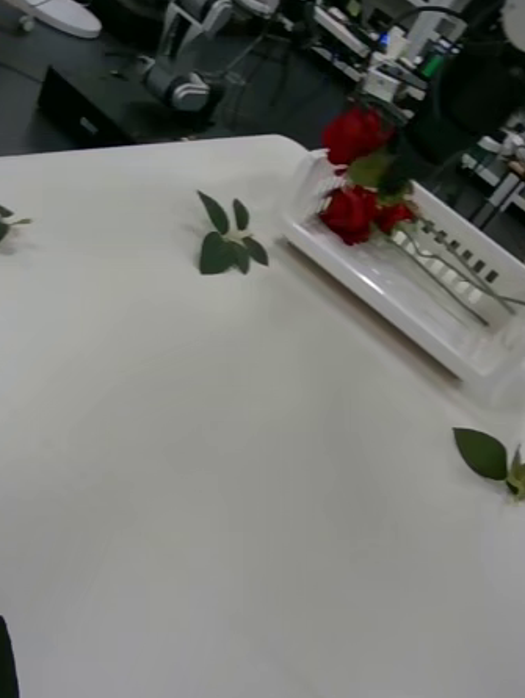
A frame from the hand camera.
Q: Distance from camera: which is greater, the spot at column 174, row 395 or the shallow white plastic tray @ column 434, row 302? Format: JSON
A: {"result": "shallow white plastic tray @ column 434, row 302"}
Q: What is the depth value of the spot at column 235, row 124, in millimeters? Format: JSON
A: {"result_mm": 3403}
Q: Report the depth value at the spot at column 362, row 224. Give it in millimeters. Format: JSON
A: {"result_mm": 879}
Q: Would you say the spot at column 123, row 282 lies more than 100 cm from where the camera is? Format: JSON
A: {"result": false}
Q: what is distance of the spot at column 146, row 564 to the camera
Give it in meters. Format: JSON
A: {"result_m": 0.385}
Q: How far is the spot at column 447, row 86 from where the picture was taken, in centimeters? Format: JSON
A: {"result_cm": 59.6}
